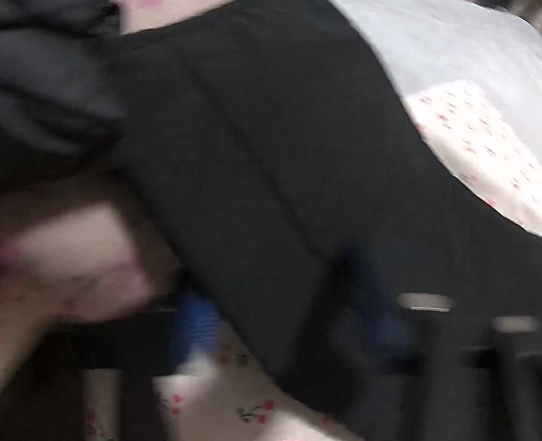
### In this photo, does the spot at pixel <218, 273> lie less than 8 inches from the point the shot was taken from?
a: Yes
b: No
a

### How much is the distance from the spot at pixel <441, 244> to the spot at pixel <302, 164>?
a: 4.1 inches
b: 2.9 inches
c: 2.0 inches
a

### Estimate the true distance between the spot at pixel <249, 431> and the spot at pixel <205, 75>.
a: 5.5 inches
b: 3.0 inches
a

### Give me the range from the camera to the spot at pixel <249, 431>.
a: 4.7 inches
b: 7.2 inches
a

